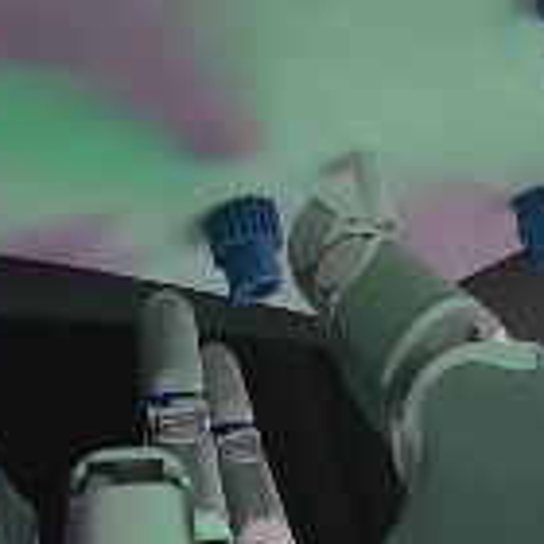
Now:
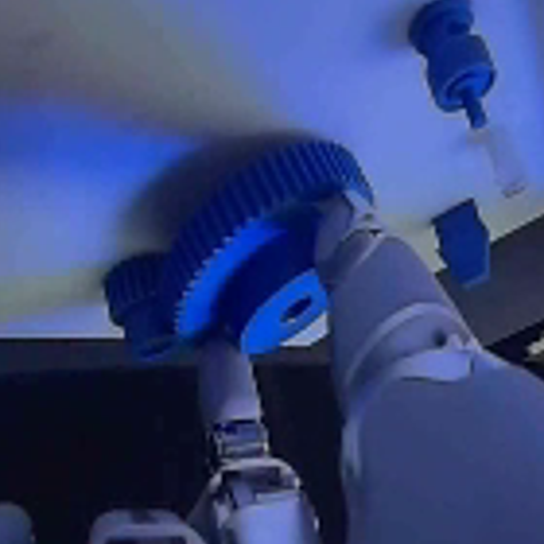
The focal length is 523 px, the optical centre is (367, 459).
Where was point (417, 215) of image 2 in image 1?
[504, 193]
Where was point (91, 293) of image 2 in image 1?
[195, 231]
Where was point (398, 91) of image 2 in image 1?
[516, 60]
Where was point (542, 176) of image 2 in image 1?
out of view
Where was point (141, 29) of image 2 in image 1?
out of view
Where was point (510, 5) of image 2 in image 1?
out of view
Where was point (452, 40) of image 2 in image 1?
out of view
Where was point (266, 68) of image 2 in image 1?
[412, 14]
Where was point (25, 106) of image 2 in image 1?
[188, 7]
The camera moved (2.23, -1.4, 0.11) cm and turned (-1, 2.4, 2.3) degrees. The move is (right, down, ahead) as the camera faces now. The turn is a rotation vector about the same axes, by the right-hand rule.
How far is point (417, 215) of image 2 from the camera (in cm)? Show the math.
Same point in image 1: (504, 193)
Lens distortion: too large to triangulate
Depth ≈ 18.9 cm
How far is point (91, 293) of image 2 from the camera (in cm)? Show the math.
Same point in image 1: (195, 231)
Lens distortion: too large to triangulate
Depth ≈ 13.8 cm
